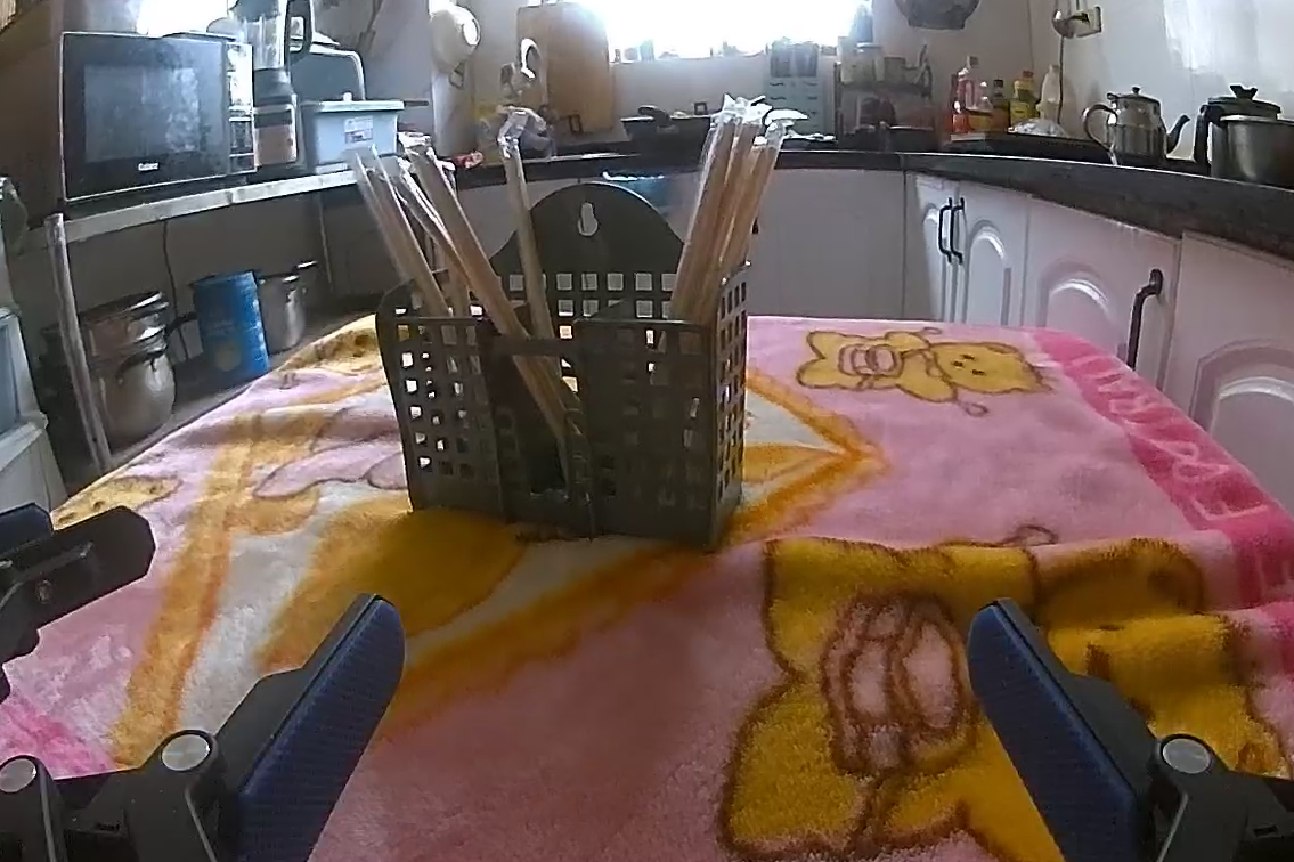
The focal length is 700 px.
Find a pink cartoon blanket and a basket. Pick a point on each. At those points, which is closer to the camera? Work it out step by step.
Pink cartoon blanket: at (689, 838), depth: about 17.3 cm
Basket: at (650, 452), depth: about 31.1 cm
Depths: 17.3 < 31.1
Closer: pink cartoon blanket
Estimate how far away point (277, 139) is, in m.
1.139
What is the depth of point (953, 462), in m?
0.387
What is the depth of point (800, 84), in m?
2.041
